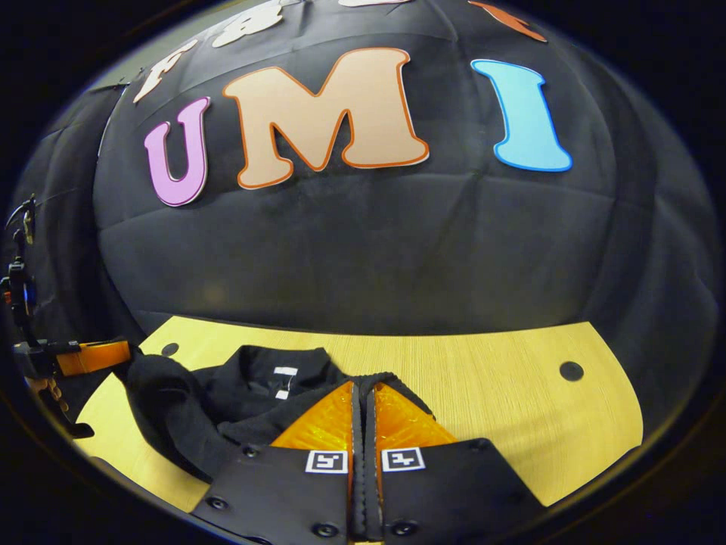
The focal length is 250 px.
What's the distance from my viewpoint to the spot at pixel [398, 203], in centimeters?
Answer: 38.9 cm.
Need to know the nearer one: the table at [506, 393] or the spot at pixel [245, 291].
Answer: The table at [506, 393].
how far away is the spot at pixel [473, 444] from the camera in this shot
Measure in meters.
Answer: 0.060 m.
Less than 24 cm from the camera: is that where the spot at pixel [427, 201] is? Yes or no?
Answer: No.
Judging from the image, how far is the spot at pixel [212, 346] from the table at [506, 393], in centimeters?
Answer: 52.7 cm.
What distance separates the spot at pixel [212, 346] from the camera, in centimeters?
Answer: 41.7 cm.
